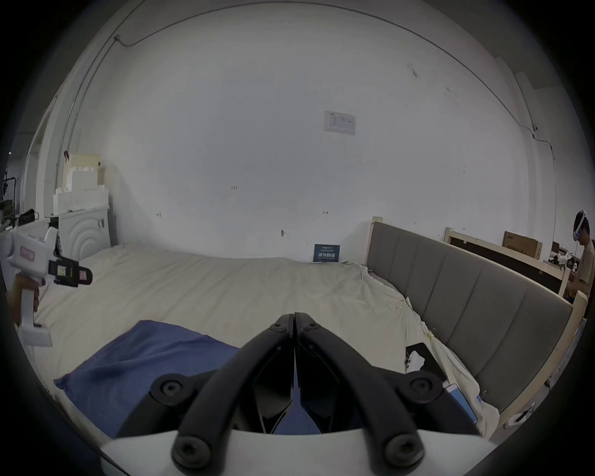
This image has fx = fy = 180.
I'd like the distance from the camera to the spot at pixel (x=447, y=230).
1.206 metres
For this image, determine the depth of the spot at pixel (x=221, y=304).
0.598 metres
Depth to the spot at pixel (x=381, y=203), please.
1.152 metres
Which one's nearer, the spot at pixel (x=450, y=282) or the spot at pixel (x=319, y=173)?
the spot at pixel (x=450, y=282)
